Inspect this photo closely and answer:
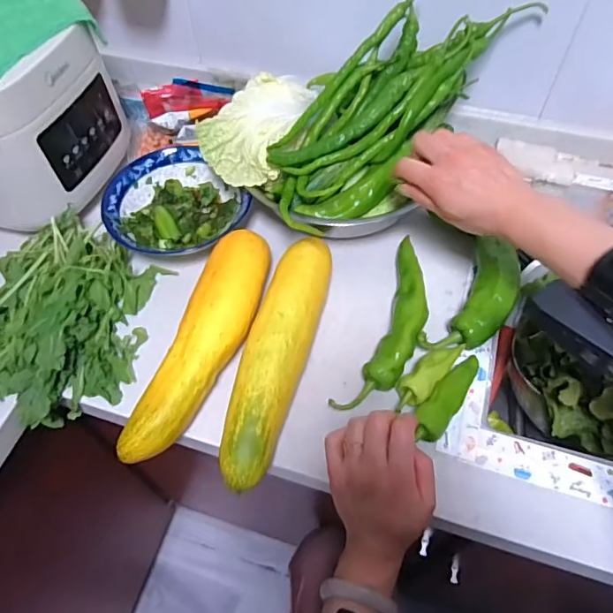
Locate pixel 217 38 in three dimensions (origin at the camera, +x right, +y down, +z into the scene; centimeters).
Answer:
(-12.8, -38.7, 72.2)

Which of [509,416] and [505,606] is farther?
[505,606]

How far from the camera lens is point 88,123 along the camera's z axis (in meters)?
0.59

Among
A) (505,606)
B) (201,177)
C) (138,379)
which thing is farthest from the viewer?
(505,606)

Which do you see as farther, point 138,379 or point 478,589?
point 478,589

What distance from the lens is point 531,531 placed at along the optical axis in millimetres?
435

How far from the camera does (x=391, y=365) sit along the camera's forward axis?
0.49 m

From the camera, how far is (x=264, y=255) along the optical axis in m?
0.55

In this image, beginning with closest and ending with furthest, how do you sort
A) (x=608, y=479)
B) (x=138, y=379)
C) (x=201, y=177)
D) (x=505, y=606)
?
(x=608, y=479)
(x=138, y=379)
(x=201, y=177)
(x=505, y=606)

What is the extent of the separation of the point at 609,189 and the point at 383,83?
33.6 centimetres

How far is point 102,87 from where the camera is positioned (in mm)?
595

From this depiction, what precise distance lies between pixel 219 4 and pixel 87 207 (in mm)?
337

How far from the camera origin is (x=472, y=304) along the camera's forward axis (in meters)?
0.52

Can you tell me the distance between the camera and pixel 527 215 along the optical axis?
42.1cm

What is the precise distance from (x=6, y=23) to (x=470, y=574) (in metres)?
1.18

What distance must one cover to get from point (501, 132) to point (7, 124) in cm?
59.4

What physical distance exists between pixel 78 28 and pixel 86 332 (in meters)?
0.33

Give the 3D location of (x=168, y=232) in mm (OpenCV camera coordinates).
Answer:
(-163, -87, 589)

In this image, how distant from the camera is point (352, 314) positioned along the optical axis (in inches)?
22.18

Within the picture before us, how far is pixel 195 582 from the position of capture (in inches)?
42.14

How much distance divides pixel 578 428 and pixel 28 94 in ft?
2.18

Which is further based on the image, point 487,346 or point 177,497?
point 177,497

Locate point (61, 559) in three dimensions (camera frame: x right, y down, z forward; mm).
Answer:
(-374, 387, 765)
